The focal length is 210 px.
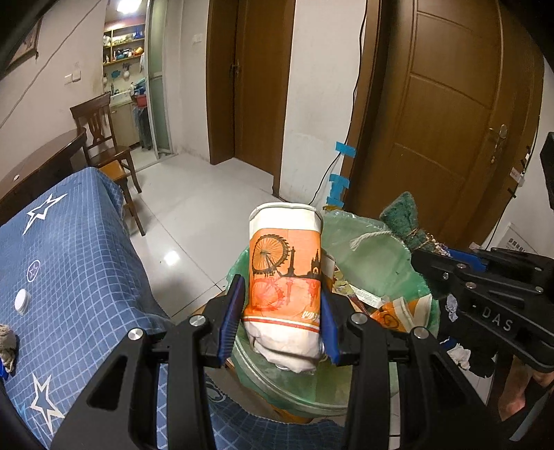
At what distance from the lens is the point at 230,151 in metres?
2.13

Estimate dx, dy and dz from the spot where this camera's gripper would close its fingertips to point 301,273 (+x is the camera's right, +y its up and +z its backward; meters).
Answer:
(0.011, 0.014, 0.024)

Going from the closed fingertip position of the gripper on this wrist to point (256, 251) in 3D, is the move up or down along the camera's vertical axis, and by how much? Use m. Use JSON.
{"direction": "up", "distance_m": 0.024}

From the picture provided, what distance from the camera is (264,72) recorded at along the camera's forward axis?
1.39 metres

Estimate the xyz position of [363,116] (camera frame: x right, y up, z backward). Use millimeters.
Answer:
(436, 595, -934)

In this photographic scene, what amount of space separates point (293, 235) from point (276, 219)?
14 mm

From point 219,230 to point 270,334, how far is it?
1348 millimetres

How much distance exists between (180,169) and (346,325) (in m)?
2.28

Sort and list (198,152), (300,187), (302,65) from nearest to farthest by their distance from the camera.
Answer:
(302,65) < (300,187) < (198,152)

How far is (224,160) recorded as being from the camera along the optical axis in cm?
213.8

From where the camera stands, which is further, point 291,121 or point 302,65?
point 291,121

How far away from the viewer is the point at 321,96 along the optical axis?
1.01m

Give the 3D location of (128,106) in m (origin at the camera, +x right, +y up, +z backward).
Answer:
(-2.062, 1.704, -1.993)

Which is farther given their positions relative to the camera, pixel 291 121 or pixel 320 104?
pixel 291 121

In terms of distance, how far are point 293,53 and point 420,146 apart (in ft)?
3.05

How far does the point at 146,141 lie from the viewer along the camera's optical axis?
7.369ft

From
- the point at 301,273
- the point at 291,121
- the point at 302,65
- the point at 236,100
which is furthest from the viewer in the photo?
the point at 236,100

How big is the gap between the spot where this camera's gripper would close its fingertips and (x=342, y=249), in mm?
225

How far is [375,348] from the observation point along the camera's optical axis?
0.06m

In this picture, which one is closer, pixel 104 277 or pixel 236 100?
pixel 104 277

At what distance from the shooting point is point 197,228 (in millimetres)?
1374

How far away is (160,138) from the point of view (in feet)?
6.80

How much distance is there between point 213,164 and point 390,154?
5.467 feet

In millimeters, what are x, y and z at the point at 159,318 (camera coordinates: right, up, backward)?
(-109, -79, -160)

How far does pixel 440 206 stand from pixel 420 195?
15.8cm

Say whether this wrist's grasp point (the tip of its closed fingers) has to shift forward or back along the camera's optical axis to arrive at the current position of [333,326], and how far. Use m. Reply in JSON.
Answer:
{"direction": "back", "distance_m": 0.054}

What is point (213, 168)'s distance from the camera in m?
2.02
